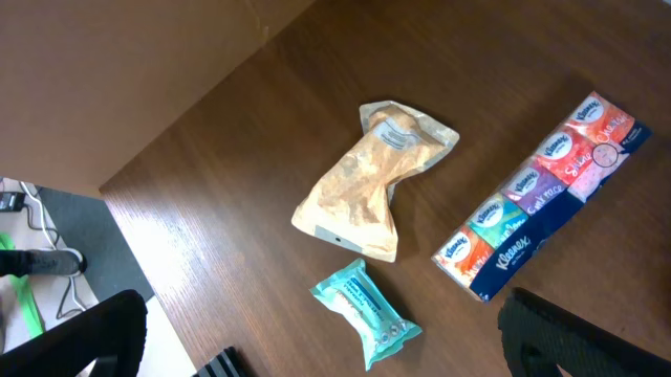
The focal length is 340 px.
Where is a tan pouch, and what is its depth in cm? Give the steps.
Location: (341, 215)
Endpoints: (339, 245), (411, 109)
Size in pixels = sqrt((411 - 339)^2 + (245 - 109)^2) = 154 px
Actual size: about 21.3 cm
Depth = focal length * actual size / size in pixels = 340 * 21.3 / 154 = 47.0 cm
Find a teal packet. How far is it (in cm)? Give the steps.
Location: (346, 292)
Endpoints: (338, 271), (395, 352)
Size in pixels = sqrt((395 - 338)^2 + (352 - 271)^2) = 99 px
Actual size: about 11.5 cm
Depth = focal length * actual size / size in pixels = 340 * 11.5 / 99 = 39.5 cm
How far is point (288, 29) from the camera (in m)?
0.569
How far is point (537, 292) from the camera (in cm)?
39.8
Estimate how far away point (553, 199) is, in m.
0.372
